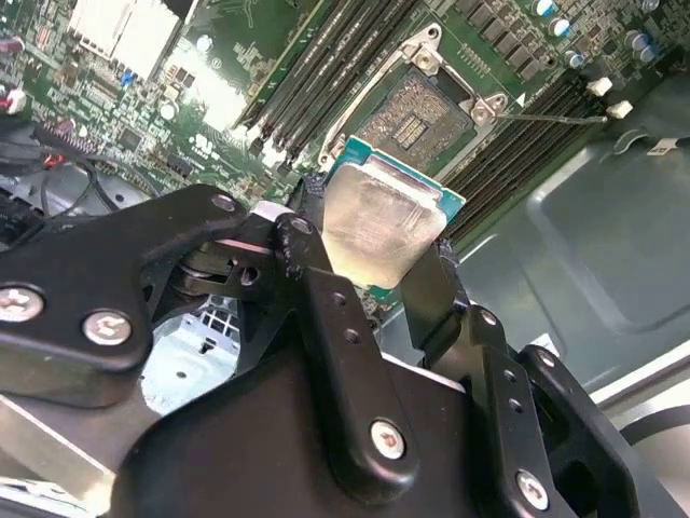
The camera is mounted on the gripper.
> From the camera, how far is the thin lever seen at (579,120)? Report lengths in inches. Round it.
10 in
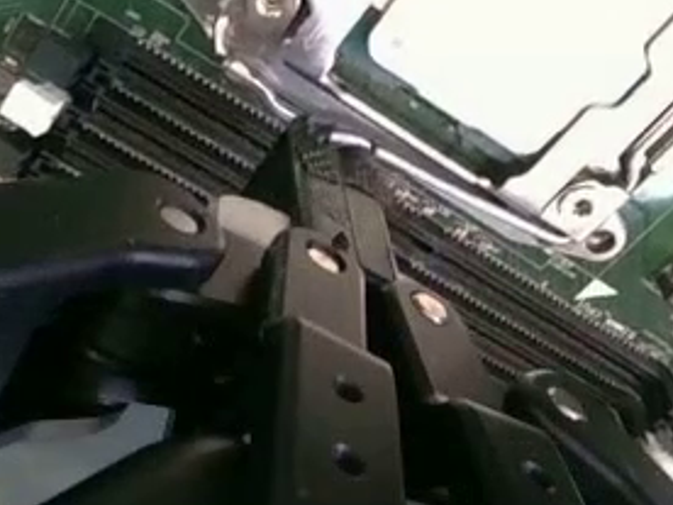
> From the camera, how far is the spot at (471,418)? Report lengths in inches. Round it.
4 in
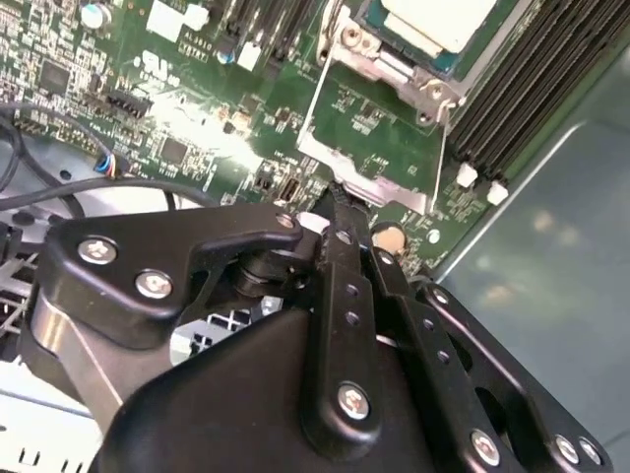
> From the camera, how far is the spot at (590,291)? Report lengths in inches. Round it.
6 in
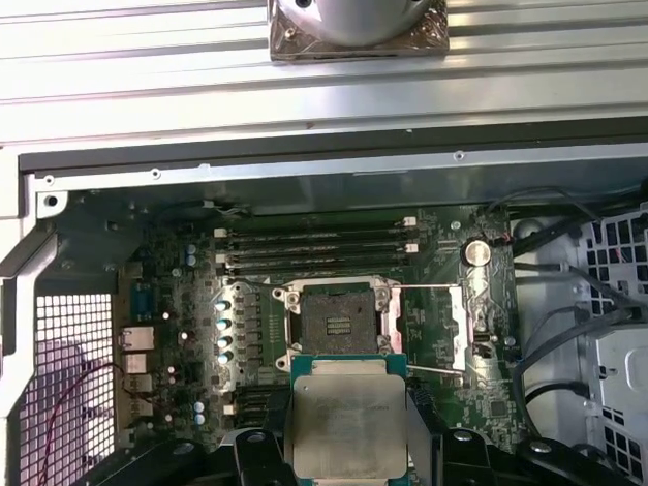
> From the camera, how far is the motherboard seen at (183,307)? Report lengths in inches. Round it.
13 in
